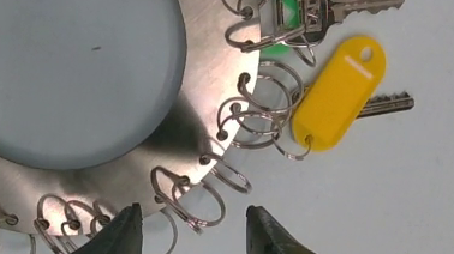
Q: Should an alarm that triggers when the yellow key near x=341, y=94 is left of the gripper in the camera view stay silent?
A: yes
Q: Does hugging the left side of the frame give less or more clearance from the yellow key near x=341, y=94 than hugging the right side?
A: more
